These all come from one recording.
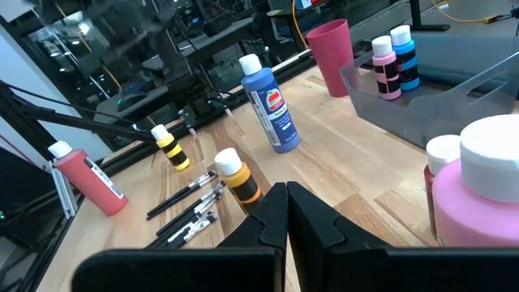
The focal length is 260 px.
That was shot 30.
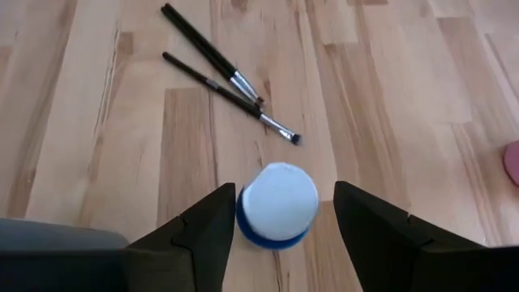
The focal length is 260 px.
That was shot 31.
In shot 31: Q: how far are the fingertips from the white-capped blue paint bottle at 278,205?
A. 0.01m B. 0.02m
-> B
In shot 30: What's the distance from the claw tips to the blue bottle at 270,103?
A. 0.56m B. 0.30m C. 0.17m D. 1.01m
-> B
